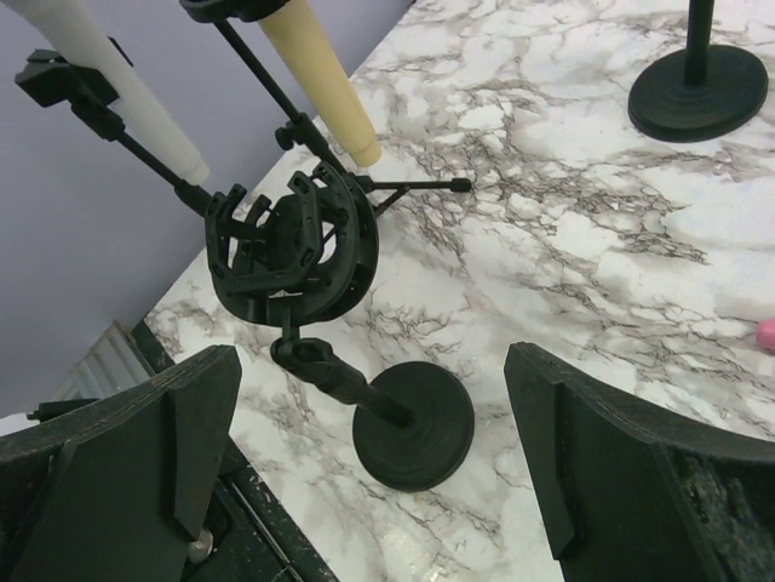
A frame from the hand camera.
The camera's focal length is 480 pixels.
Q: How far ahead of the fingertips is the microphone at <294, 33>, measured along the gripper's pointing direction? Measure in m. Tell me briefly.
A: About 0.235 meters along the axis.
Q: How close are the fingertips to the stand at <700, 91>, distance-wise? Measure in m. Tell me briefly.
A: Something like 0.444 meters.
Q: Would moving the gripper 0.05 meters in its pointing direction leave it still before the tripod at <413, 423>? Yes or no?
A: yes
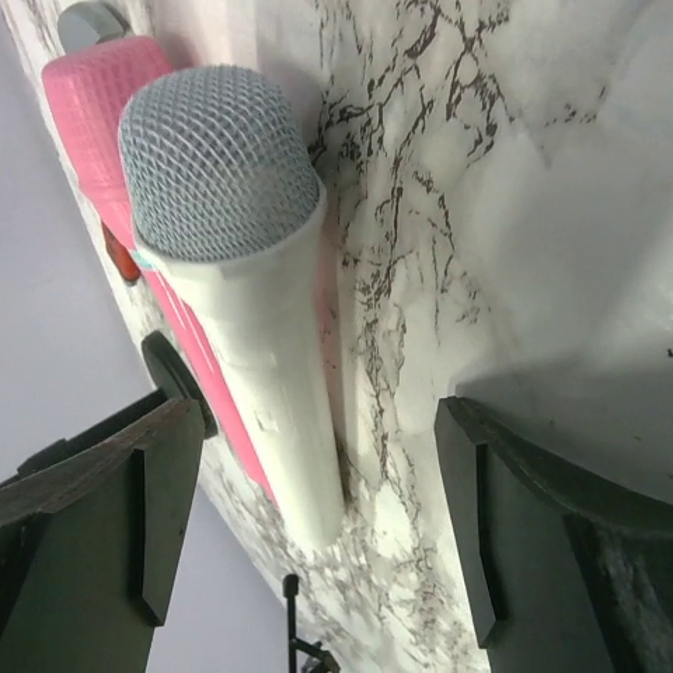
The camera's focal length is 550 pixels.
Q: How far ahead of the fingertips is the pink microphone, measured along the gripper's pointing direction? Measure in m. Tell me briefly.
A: About 0.079 meters along the axis.
